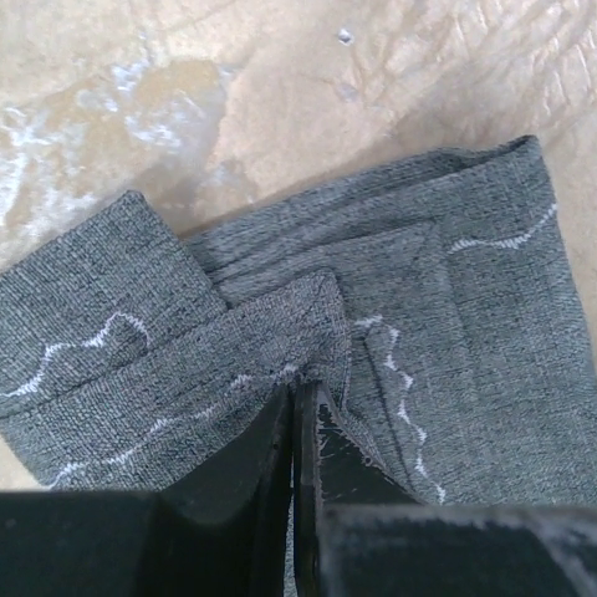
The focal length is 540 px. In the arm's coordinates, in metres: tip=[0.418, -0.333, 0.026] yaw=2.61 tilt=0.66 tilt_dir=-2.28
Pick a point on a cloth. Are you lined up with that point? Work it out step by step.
Cloth: pixel (387, 289)
Going straight down, the gripper lands at: (300, 381)
Offset right in the image ~ 0.023 m
Offset up in the image ~ 0.028 m
Image right, in the arm's axes = (cos(yaw), sin(yaw)) = (cos(2.61), sin(2.61)) = (-0.862, 0.507)
Image up, in the arm's axes = (-sin(yaw), cos(yaw)) = (-0.507, -0.862)
Move = offset right * image right + offset up * image up = 0.023 * (-0.862, 0.507) + 0.028 * (-0.507, -0.862) = (-0.034, -0.012) m
Goal = tip + move = (0.418, -0.333) + (-0.034, -0.012) = (0.384, -0.345) m
Length of the move = sqrt((-0.034)**2 + (-0.012)**2) = 0.036 m
Lined up (within 0.02 m)? 0.036 >= 0.02, so no
